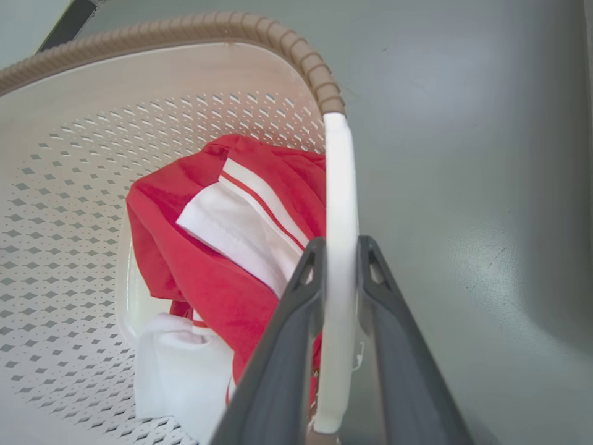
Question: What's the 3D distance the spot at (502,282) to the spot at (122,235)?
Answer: 35.6 centimeters

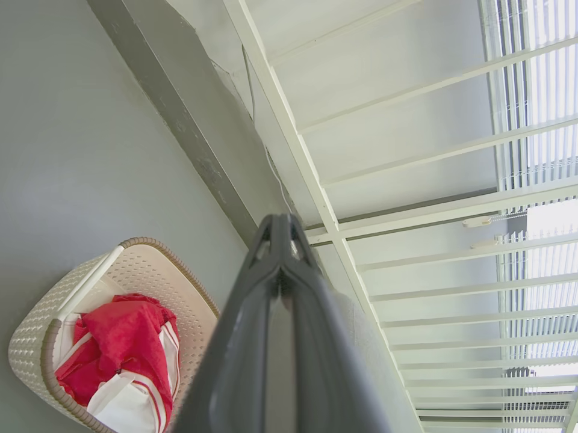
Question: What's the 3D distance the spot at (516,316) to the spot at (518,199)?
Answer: 55.5 centimeters

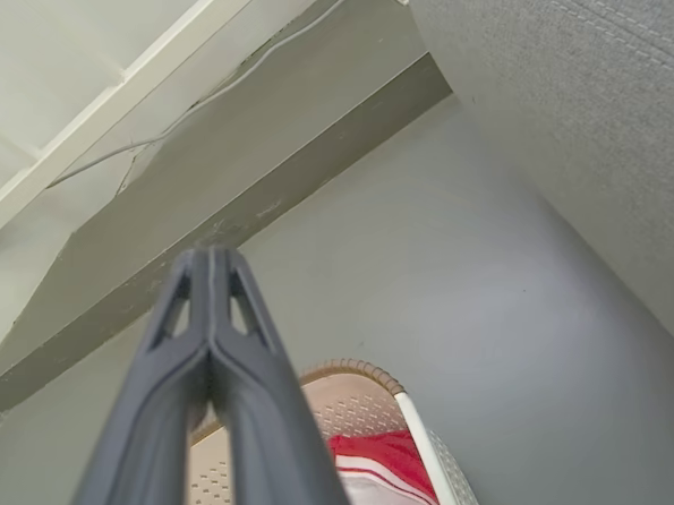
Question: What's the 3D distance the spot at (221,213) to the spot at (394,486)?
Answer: 45.0 centimeters

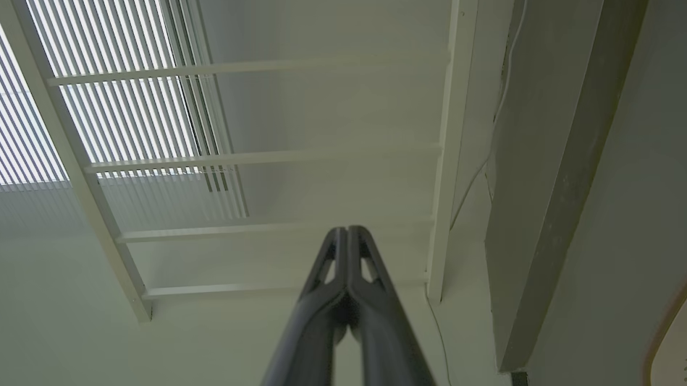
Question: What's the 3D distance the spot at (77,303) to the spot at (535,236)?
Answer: 129.6 centimeters

